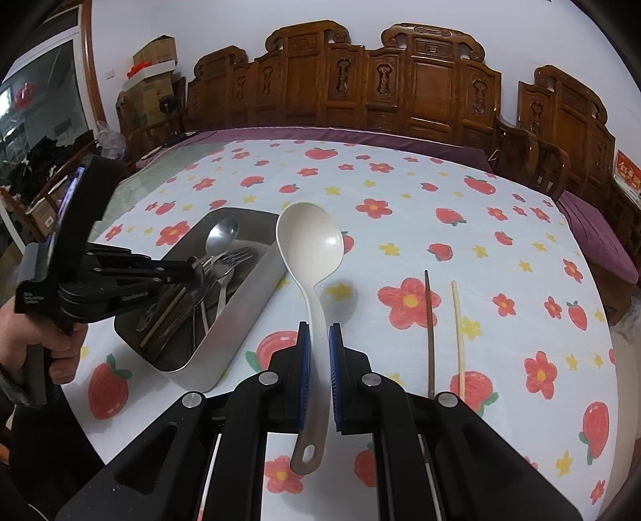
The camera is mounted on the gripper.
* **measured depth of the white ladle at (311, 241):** 177 millimeters
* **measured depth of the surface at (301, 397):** 74 millimeters
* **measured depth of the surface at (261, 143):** 678 millimeters
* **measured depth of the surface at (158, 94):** 1232 millimeters
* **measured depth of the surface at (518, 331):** 204 millimeters
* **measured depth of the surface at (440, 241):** 312 millimeters
